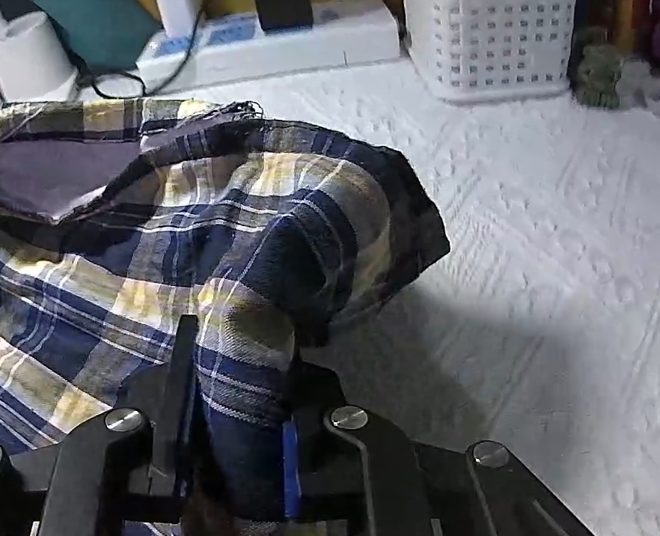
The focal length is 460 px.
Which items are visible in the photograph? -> The photograph shows a plaid cloth item, a black gripper, a white power strip, a white perforated basket, a dark cable and a white textured covering.
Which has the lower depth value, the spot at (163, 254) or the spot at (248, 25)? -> The spot at (163, 254)
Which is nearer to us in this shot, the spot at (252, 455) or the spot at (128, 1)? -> The spot at (252, 455)
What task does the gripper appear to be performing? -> The gripper appears to be grasping a piece of fabric, possibly to move or fold it.
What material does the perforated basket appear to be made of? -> White plastic
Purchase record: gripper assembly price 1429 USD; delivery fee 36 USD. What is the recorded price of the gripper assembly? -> The recorded price of the gripper assembly is 1429 USD.
